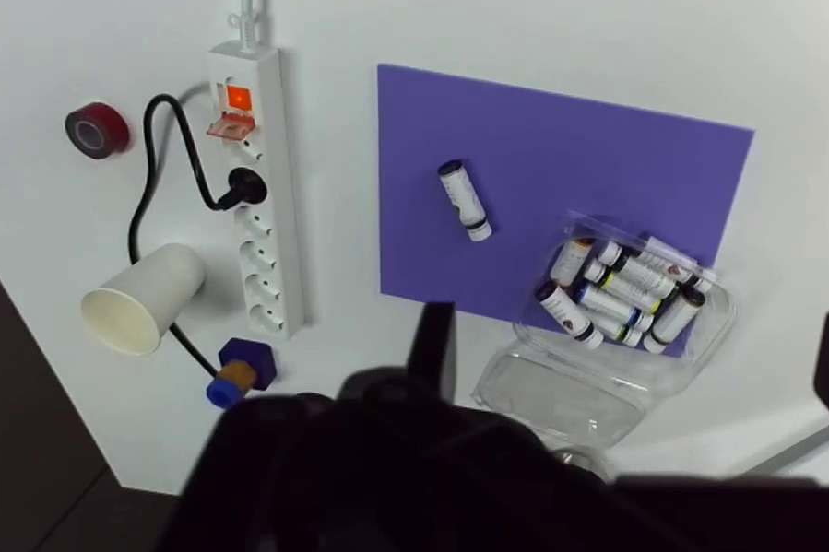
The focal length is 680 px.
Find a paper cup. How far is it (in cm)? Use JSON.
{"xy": [131, 307], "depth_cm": 72.5}
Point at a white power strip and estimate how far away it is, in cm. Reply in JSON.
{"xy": [246, 72], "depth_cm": 59.2}
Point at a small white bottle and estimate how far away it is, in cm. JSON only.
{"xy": [553, 299], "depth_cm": 65.0}
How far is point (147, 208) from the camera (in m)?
0.756
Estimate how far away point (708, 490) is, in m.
0.095
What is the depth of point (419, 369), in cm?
12.5
